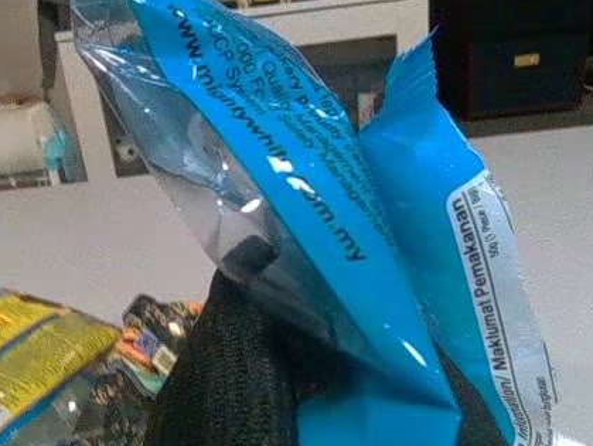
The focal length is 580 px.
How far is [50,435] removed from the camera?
23.1 cm

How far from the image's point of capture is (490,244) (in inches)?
3.41

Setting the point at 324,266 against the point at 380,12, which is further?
the point at 380,12

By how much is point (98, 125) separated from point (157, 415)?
1140 millimetres

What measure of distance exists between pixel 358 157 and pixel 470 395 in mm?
36

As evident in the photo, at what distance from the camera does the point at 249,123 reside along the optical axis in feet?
0.243

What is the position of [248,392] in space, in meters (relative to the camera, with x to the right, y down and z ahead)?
(-0.005, 0.018, 0.062)

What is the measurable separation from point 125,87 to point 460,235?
2.01 inches

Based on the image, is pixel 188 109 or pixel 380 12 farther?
pixel 380 12

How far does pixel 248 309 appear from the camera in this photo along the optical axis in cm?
7.3

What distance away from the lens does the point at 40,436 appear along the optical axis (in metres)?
0.229

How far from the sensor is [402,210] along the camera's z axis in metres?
0.082

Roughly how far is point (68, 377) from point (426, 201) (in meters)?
0.231

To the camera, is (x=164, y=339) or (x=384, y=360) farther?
(x=164, y=339)

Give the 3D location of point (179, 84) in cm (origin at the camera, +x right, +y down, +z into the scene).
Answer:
(-1.5, -1.8, 7.2)

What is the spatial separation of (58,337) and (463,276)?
247 mm

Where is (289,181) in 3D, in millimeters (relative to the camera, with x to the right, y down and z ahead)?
(-1, -5, 70)

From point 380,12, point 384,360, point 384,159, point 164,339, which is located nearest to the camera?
point 384,360

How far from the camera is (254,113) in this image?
76 mm

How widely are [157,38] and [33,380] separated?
0.748ft

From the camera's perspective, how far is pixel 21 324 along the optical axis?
28.1 cm

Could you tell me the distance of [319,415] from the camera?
0.215 ft

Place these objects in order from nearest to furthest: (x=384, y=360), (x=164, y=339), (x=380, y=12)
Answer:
1. (x=384, y=360)
2. (x=164, y=339)
3. (x=380, y=12)
